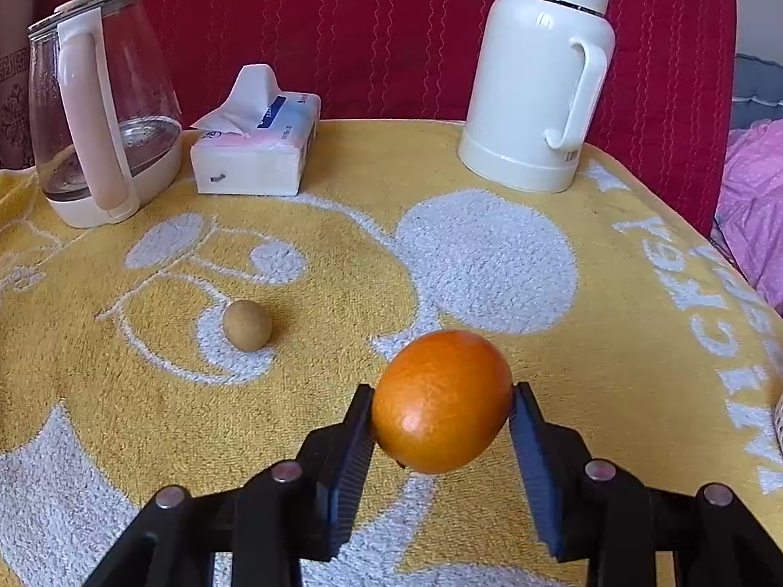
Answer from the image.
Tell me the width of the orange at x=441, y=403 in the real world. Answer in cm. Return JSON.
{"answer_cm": 3.6}
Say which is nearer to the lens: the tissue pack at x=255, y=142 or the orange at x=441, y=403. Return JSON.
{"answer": "orange"}
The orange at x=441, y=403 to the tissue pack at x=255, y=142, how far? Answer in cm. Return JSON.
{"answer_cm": 26.6}
